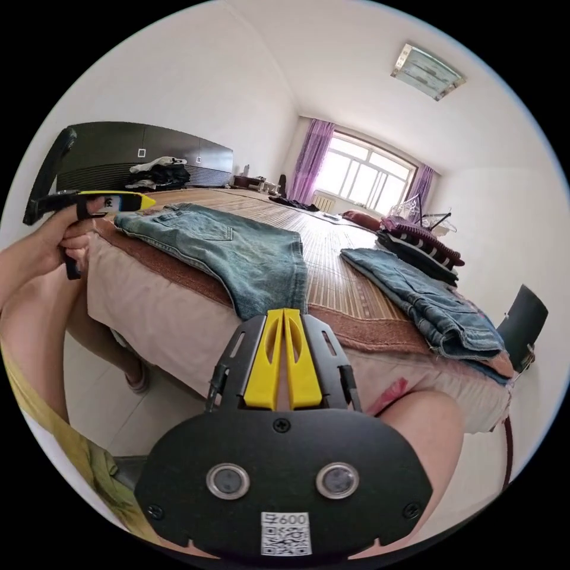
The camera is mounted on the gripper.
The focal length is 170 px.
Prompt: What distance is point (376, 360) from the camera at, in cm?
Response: Point (376, 360) sits 22.0 centimeters from the camera.

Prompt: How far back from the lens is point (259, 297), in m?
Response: From the lens, point (259, 297) is about 0.249 meters away.

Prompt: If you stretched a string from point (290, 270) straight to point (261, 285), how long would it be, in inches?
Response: The estimated distance from point (261, 285) to point (290, 270) is 2.6 inches.

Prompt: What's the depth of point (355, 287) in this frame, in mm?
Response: Relative to the camera, point (355, 287) sits at a depth of 399 millimeters.

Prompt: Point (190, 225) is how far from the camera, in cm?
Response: The camera sees point (190, 225) at a depth of 38.8 centimeters.

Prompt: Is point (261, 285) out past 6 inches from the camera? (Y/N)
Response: Y

